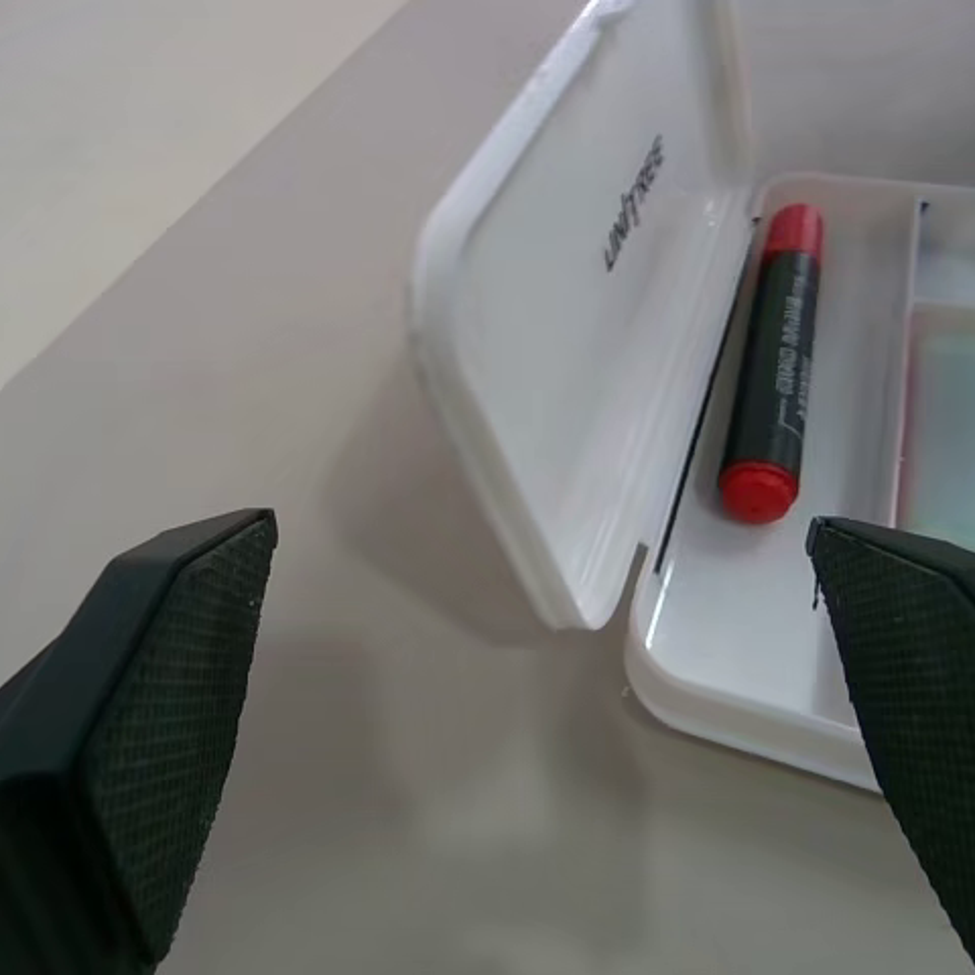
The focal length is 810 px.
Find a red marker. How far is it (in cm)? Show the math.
Pixel: (768, 417)
Edges: (744, 360), (809, 367)
Size in pixels = sqrt((809 - 744)^2 + (367 - 360)^2) = 65 px
Real size: about 1.5 cm
Distance from the camera = focal length * real size / size in pixels = 810 * 1.5 / 65 = 18.7 cm
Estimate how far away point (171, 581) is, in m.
0.072
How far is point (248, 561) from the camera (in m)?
0.092
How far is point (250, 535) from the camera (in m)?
0.093
